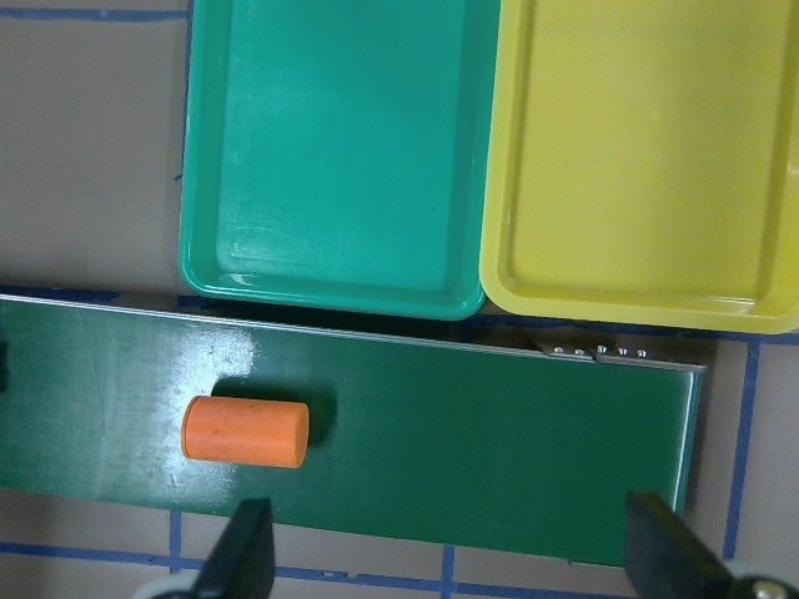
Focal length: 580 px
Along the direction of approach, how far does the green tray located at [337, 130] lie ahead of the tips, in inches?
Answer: 13.4
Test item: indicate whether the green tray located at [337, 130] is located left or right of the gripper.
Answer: left
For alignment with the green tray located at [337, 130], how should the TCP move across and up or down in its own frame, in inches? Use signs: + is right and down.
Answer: -2.6, -6.3
